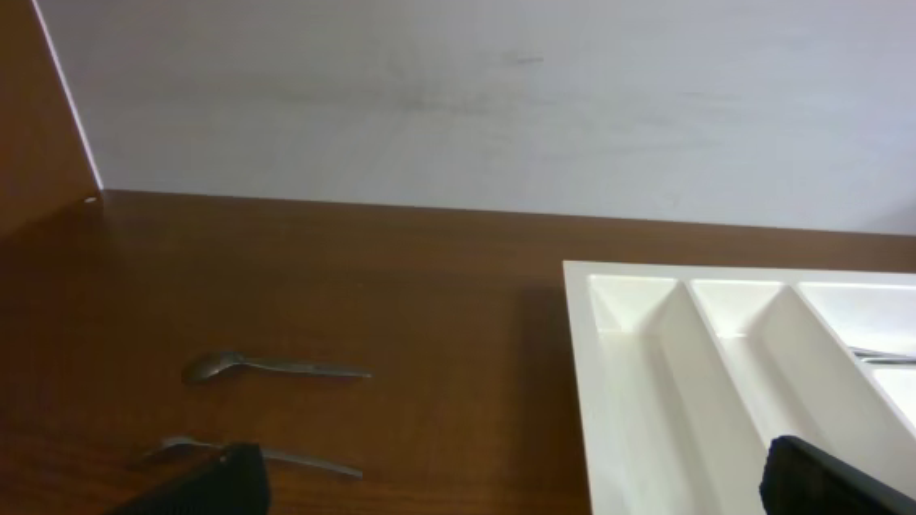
| tool tip to the thin metal utensil @ <170, 442> (m) | 0.304 |
| the metal spoon @ <217, 361> L/R | left |
| distance from camera to the metal spoon @ <217, 361> (m) | 0.373 |
